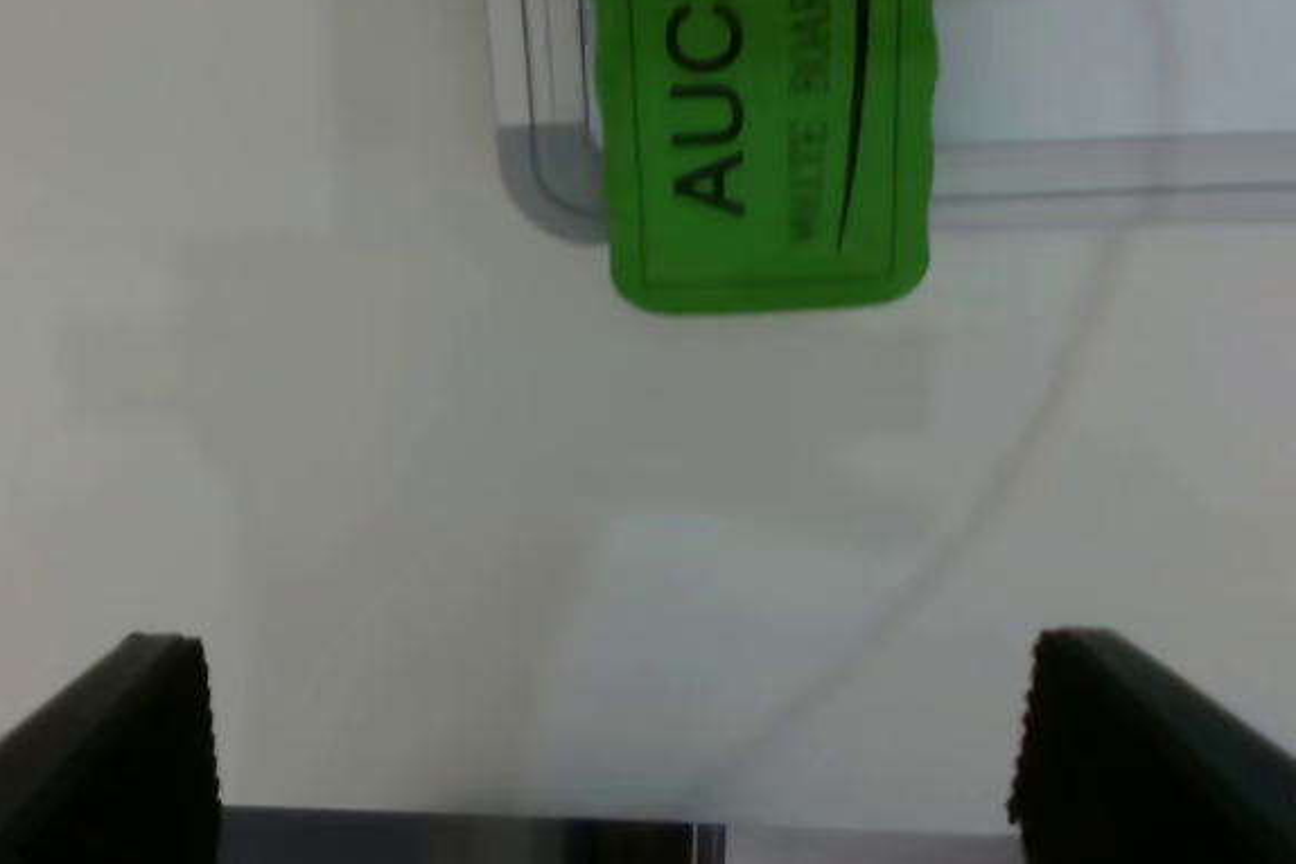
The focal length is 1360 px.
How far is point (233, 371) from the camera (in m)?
0.295
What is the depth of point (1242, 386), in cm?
28.1
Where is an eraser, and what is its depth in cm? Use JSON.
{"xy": [766, 41], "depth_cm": 22.8}
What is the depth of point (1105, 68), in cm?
25.4
